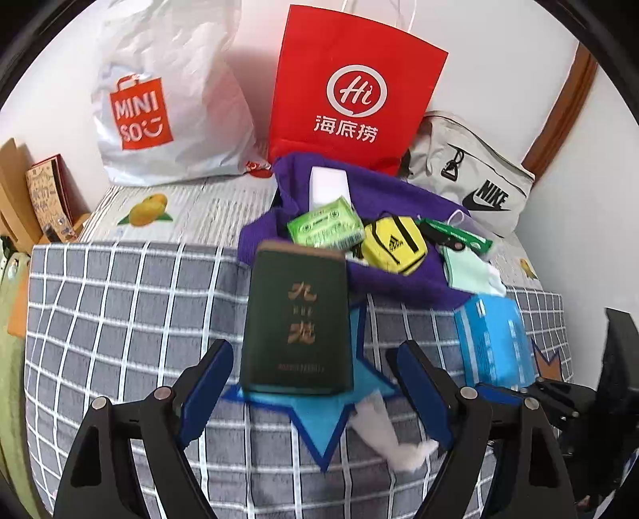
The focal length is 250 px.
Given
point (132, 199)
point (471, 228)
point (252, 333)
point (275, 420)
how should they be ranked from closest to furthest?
point (252, 333) < point (275, 420) < point (132, 199) < point (471, 228)

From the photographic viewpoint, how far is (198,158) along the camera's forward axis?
27.1cm

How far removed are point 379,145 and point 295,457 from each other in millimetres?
417

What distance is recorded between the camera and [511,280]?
36.5cm

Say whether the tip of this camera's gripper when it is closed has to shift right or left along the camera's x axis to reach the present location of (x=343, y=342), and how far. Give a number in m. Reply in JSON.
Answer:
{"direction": "right", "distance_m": 0.020}

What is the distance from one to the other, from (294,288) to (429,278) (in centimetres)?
20.2

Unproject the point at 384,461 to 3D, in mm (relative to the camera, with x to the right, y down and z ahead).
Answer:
(63, 168, 172)

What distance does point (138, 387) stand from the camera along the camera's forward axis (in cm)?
16.2

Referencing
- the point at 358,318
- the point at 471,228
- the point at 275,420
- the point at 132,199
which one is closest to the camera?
the point at 275,420

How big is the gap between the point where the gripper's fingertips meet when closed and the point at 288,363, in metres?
0.04

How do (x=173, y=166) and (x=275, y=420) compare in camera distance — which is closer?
(x=275, y=420)

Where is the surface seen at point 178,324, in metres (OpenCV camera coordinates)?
(-0.126, 0.043, 0.199)

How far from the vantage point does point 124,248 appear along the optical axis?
0.683 ft

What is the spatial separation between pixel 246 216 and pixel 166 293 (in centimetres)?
14.3

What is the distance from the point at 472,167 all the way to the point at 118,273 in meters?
0.55

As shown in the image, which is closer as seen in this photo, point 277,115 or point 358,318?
point 358,318

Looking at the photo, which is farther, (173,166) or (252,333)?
(173,166)

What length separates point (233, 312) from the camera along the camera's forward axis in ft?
0.73

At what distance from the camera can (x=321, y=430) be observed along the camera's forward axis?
0.18 metres

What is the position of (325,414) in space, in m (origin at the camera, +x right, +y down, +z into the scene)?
(0.009, 0.121, 0.194)

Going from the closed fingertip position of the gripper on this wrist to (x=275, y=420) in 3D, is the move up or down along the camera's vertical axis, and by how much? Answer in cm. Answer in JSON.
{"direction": "down", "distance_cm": 8.7}

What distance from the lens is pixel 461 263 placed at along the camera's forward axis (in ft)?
0.91

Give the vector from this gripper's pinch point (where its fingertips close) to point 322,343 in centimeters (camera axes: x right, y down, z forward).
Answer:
(0.5, 1.1, 3.6)

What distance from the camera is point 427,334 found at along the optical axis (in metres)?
0.26

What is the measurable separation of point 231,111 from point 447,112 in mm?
360

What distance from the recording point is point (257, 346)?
0.16 metres

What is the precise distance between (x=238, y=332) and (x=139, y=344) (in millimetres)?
100
